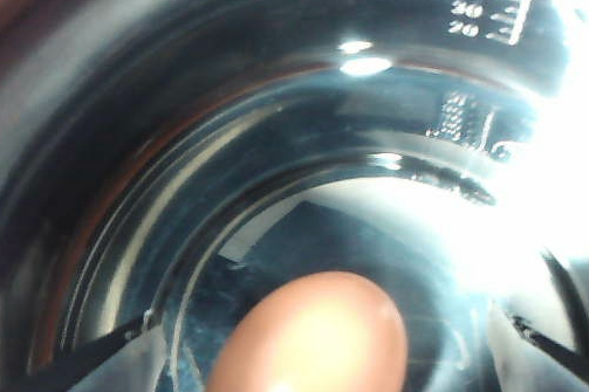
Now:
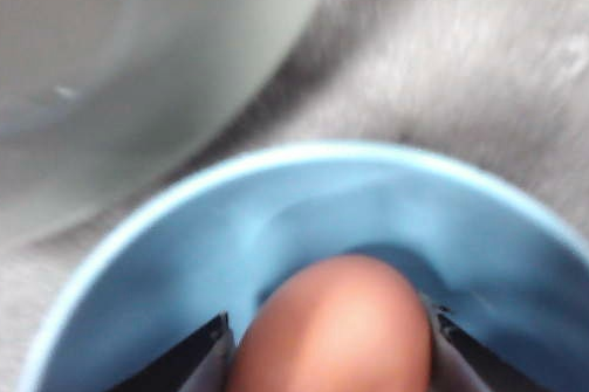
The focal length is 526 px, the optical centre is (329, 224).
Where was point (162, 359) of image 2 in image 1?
on the gripper
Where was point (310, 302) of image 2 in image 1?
moved
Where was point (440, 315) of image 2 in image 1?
on the gripper
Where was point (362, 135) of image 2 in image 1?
out of view
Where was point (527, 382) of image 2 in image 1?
on the gripper
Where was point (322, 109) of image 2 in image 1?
out of view
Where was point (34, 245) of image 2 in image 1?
out of view
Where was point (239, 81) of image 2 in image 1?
out of view
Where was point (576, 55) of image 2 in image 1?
out of view
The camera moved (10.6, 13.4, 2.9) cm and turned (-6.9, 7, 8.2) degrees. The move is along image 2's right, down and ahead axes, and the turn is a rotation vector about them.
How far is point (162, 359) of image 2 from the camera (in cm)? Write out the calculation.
In image 1: it moves with the camera, so can't triangulate
Depth by eye ~ 10.1 cm
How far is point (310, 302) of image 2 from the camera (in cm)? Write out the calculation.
In image 1: it moved, so can't triangulate
Depth by eye ~ 11.1 cm
